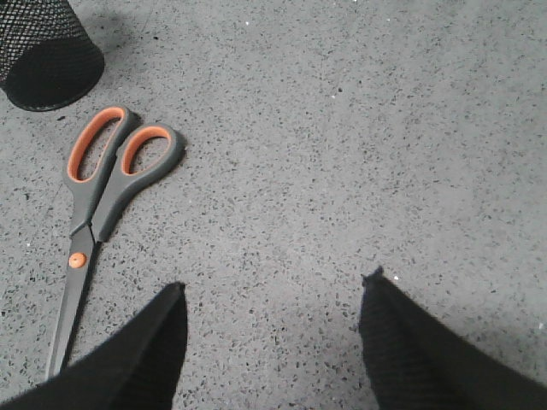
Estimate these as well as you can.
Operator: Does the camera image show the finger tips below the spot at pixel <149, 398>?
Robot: No.
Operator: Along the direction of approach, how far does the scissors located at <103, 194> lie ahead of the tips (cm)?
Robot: About 16.6 centimetres.
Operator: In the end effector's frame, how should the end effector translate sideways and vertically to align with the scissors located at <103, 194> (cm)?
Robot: Move the gripper 11.3 centimetres left and 2.6 centimetres down.
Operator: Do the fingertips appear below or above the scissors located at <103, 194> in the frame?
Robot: The fingertips appear below the scissors located at <103, 194> in the frame.
